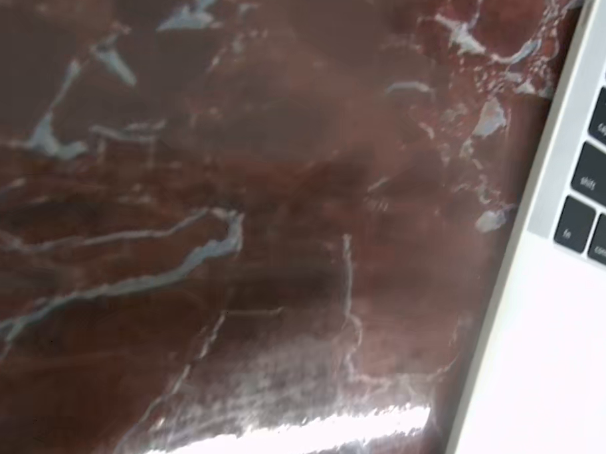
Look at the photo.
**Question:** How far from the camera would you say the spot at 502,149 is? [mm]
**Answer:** 146

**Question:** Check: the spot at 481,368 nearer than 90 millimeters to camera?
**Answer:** no

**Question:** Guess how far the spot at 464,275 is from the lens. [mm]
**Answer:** 146

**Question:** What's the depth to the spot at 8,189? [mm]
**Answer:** 111

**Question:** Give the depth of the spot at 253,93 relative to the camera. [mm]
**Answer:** 123

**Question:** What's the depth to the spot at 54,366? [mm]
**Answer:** 115

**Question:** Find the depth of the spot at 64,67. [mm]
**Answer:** 112

